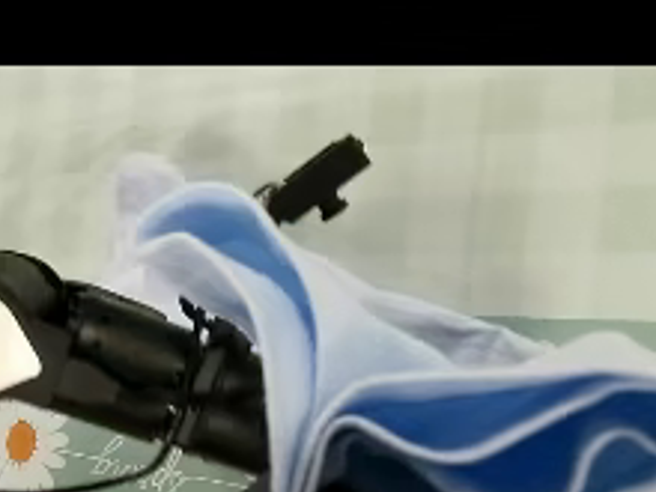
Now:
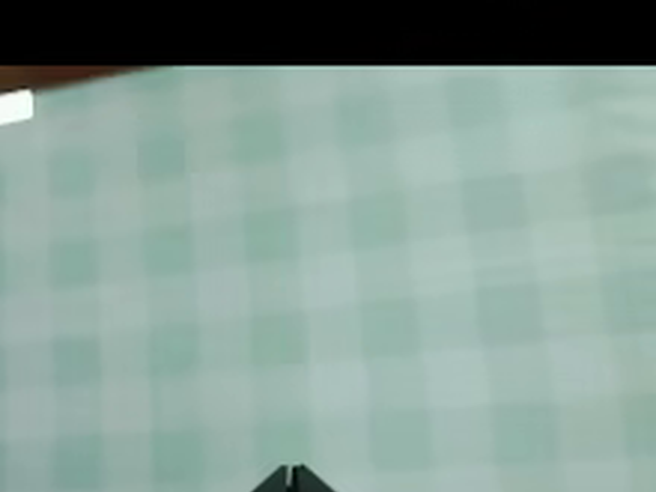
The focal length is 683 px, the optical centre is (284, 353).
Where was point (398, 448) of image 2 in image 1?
out of view
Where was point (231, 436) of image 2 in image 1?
[566, 198]
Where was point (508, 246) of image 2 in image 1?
out of view
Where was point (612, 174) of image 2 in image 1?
out of view
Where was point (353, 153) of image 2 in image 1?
out of view
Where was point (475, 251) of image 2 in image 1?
out of view
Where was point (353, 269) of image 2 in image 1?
out of view
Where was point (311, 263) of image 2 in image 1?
out of view
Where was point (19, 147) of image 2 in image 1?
out of view
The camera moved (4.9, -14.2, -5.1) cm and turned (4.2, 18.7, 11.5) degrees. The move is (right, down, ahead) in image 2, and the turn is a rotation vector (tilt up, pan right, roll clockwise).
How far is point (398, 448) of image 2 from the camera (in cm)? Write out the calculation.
Same point in image 1: out of view, so can't triangulate
Estimated depth ≈ 47.6 cm
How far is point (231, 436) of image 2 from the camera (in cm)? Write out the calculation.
Same point in image 1: (566, 198)
Lens distortion: small
Corrected for the turn = (566, 198) rotated by (-4.2, -18.7, -11.5) degrees = (300, 231)
Disparity in y = 231 - 436 = -205 px
Pixels from centre = 231 - 353 = -122 px
Depth = (focal length · move down - pixels from centre · move ahead) / disparity = (683 · (-14.2) - (-122) · (-5.1)) / (-205) = (-9698.6 - 622.2) / (-205) = -10320.8 / (-205) = 50.3 cm
